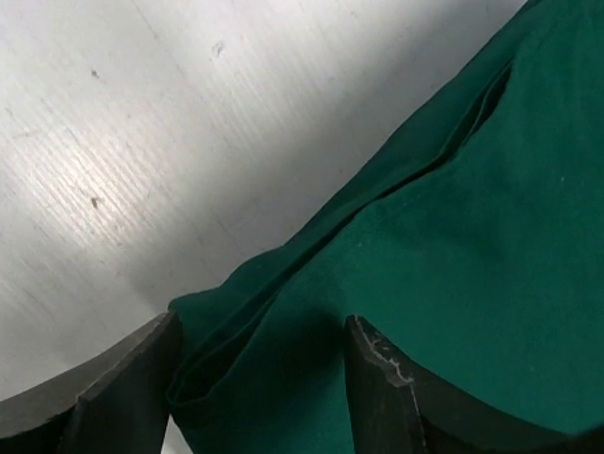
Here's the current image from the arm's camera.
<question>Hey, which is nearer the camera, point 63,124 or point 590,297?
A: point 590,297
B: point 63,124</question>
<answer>B</answer>
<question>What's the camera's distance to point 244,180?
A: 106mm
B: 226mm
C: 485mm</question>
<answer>B</answer>
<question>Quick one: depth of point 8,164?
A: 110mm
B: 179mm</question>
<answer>B</answer>
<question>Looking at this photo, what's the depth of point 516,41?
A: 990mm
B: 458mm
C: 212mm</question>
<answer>C</answer>
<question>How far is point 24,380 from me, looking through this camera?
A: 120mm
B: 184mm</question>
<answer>B</answer>
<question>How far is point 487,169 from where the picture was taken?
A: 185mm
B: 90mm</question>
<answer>A</answer>
